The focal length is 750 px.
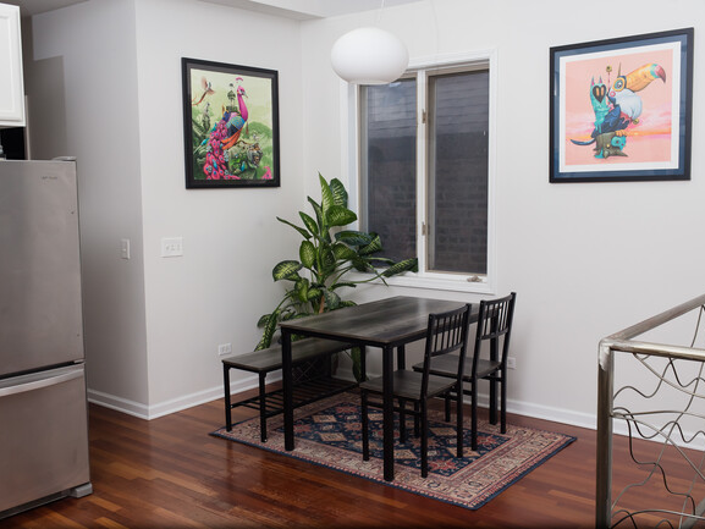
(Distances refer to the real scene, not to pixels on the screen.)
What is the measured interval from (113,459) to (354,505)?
4.50 ft

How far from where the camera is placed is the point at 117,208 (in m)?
4.51

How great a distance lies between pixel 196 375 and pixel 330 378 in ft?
2.88

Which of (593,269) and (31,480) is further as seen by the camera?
(593,269)

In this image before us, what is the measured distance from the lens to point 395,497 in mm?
3332

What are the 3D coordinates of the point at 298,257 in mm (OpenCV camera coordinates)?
(-391, -53, 5423)

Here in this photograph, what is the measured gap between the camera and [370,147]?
5216 mm

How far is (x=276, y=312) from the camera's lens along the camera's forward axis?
16.2ft

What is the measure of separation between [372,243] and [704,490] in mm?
2495

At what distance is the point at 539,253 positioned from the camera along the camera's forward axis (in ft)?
14.3

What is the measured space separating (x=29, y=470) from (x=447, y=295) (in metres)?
2.64

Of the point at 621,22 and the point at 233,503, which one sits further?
the point at 621,22

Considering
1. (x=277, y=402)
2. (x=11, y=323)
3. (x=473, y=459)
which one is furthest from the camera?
(x=277, y=402)

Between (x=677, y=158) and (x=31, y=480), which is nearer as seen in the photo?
(x=31, y=480)

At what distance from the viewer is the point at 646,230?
396cm

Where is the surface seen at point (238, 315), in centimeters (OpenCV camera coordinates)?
(-77, 35, 504)

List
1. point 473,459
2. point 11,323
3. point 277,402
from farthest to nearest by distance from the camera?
point 277,402 → point 473,459 → point 11,323

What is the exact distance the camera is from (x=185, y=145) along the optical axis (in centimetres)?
458

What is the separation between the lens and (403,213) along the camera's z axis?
5.08 m

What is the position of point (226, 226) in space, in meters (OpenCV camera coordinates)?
(-0.83, -0.25, 4.89)

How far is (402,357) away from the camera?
14.9 ft

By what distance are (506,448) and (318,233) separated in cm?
189

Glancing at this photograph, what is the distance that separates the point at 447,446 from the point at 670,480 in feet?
3.54
